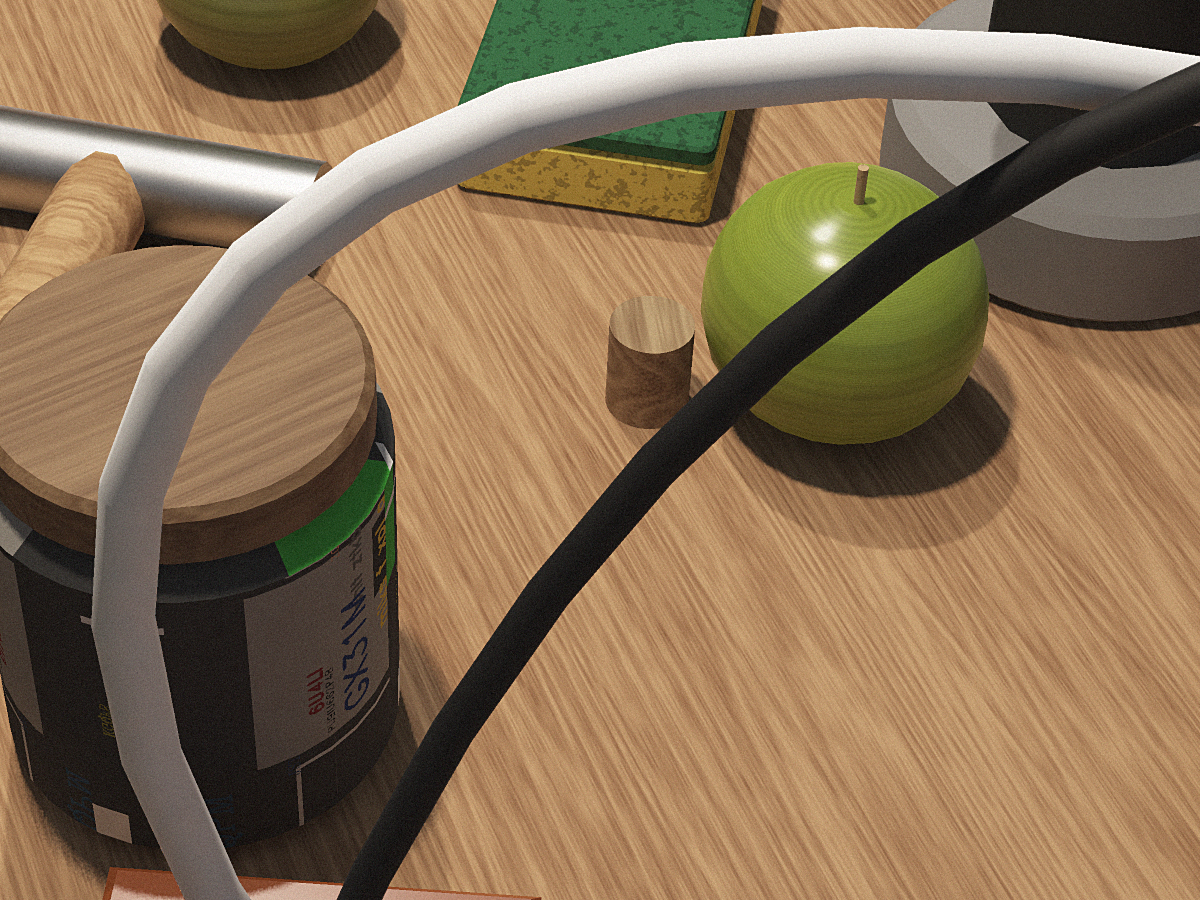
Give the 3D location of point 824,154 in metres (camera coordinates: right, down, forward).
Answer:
(0.062, -0.082, 0.732)

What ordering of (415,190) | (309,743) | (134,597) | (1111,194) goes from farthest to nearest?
(1111,194)
(309,743)
(134,597)
(415,190)

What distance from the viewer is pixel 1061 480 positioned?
0.645m

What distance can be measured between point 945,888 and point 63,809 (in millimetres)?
186

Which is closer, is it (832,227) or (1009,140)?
(832,227)

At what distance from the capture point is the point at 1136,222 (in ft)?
2.174

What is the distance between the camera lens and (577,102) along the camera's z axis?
13.66 inches

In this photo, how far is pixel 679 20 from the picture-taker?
729 millimetres

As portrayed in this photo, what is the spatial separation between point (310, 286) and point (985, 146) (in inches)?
8.76

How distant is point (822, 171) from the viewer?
2.065ft

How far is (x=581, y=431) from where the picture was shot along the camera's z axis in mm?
651

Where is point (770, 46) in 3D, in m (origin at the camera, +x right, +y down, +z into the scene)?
(0.023, -0.053, 0.349)

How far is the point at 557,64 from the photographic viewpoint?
71.2 centimetres

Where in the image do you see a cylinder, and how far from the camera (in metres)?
(649, 361), 0.636 metres

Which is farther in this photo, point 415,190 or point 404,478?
point 404,478

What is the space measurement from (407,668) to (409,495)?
0.054 meters

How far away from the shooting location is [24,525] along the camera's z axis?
50.2 cm

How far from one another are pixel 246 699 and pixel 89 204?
0.192 meters
